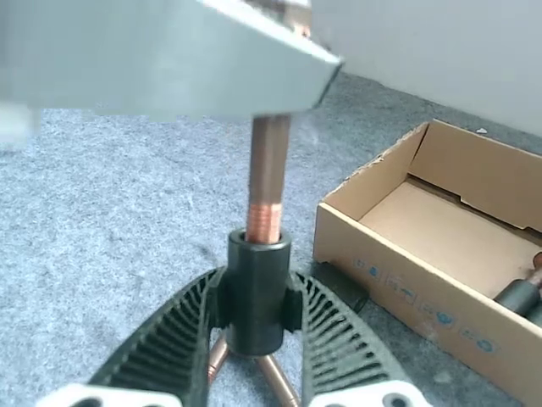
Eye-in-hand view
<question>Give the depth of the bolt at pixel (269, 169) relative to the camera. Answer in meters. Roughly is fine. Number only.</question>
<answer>0.10</answer>
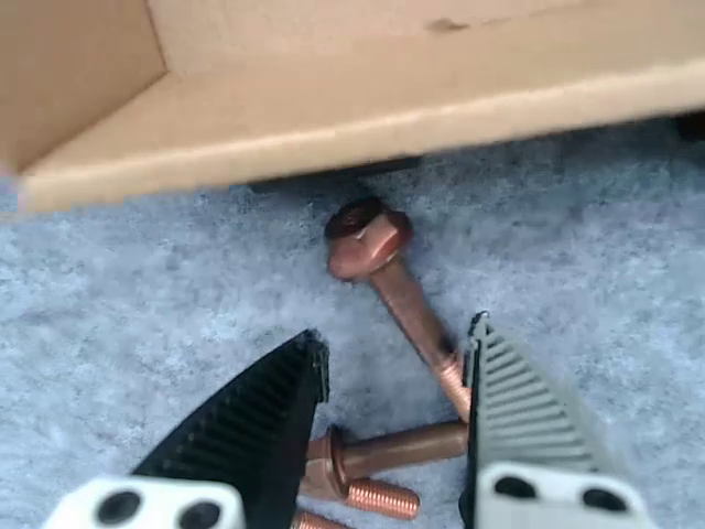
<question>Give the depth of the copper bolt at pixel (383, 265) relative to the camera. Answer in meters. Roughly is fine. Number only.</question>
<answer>0.11</answer>
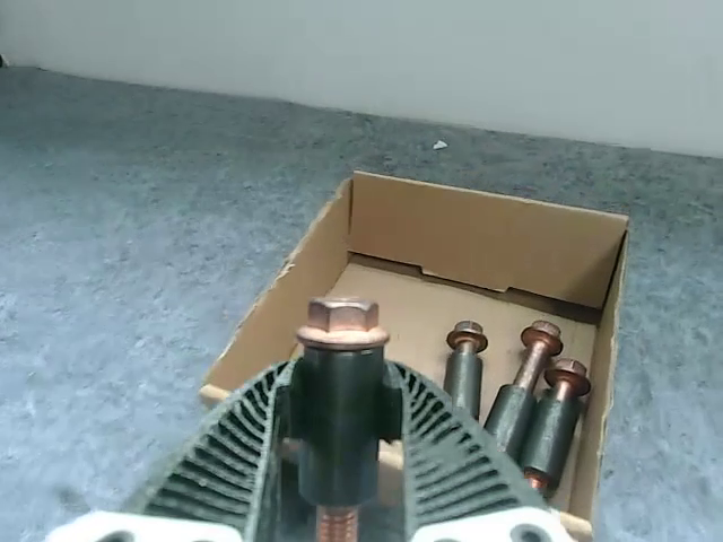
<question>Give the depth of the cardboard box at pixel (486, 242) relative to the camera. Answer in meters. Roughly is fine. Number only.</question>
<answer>0.28</answer>
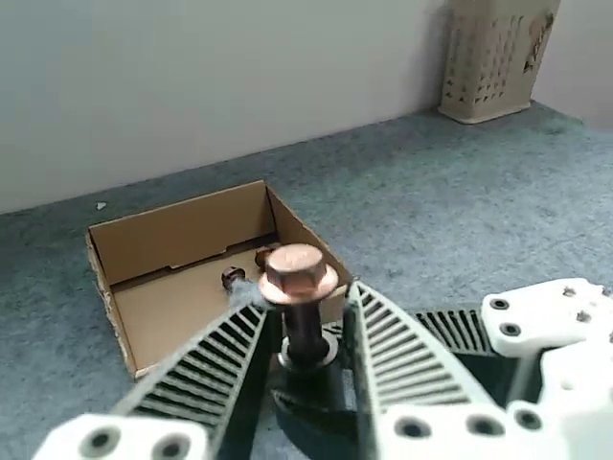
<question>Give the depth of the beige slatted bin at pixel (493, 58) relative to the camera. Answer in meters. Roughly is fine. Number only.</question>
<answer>0.58</answer>
